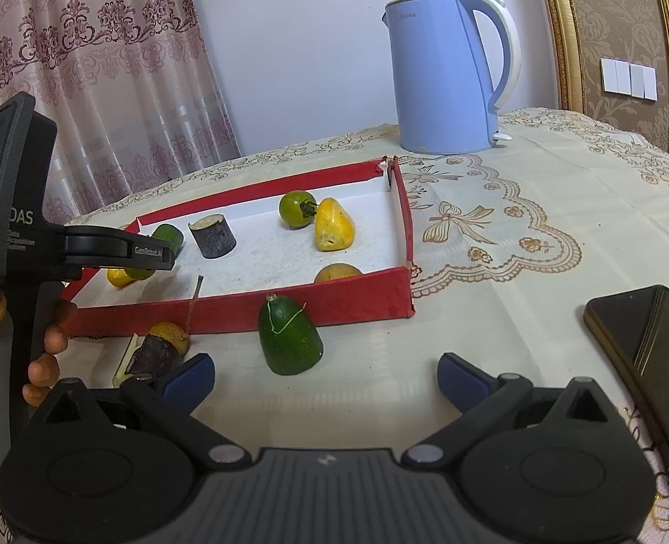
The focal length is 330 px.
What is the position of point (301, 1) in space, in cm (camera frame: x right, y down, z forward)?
(-11.0, -94.8, 90.5)

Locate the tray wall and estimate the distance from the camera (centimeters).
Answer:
(246, 306), 18.8 centimeters

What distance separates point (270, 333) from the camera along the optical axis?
164 millimetres

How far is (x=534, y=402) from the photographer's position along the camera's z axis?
76 mm

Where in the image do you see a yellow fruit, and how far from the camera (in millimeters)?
[171, 334], 188 millimeters

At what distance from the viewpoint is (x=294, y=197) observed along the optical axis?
296 millimetres

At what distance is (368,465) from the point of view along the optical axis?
0.05 metres

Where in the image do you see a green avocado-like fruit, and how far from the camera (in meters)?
(289, 338), 0.163 meters

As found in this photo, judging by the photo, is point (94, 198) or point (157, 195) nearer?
point (157, 195)

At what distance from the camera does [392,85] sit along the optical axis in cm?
102.3

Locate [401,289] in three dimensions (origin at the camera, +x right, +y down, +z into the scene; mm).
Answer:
(36, 9, 177)

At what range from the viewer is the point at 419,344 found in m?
0.17

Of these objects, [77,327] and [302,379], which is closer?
[302,379]

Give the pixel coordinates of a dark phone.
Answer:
[650, 350]

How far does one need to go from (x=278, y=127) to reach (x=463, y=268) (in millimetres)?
1214

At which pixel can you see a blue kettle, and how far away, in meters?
[446, 72], 0.367 meters

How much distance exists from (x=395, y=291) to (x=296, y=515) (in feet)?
0.47

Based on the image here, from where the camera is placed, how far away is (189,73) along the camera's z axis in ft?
3.65

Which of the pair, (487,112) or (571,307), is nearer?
(571,307)

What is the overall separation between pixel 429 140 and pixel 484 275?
0.952 ft

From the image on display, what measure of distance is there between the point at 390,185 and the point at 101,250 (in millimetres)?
266

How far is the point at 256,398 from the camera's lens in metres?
0.16
